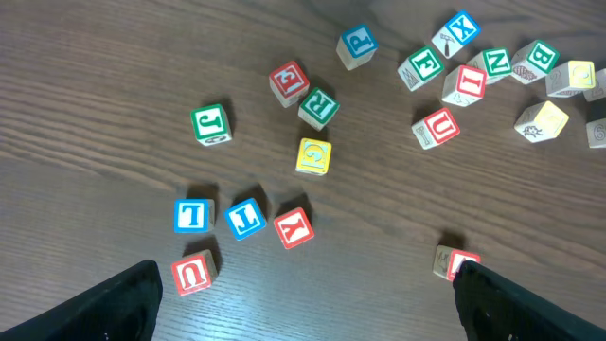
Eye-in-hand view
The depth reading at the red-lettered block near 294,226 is 28.7 cm.
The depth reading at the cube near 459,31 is 31.9 cm.
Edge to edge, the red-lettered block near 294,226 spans 3.0 cm.
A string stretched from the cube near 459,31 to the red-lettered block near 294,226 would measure 26.4 cm.
